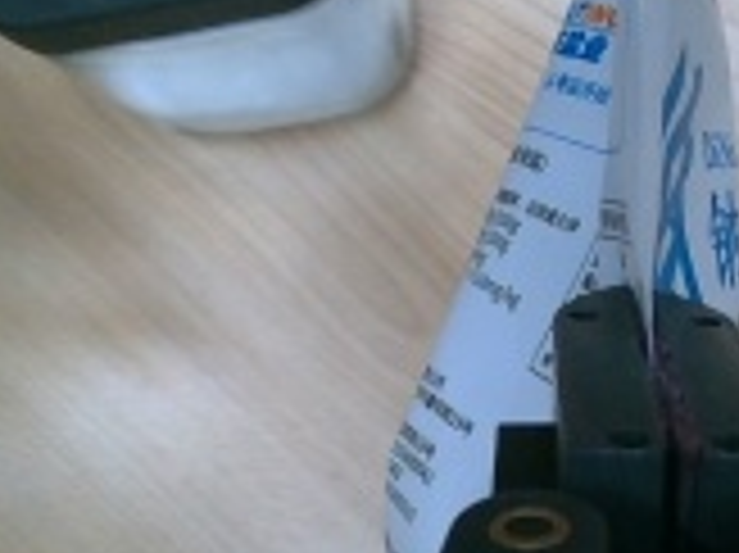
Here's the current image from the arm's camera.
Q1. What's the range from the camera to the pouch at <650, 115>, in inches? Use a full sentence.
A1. The range from the camera to the pouch at <650, 115> is 4.6in.

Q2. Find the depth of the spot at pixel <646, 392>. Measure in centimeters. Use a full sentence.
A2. The camera sees the spot at pixel <646, 392> at a depth of 8.5cm.

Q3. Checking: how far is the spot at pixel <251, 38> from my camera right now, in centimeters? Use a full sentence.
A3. In this image, the depth of the spot at pixel <251, 38> is roughly 21.3cm.

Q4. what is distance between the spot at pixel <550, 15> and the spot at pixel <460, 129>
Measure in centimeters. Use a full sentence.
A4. The distance from the spot at pixel <550, 15> to the spot at pixel <460, 129> is 3.6cm.

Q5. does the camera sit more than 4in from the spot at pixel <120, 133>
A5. yes

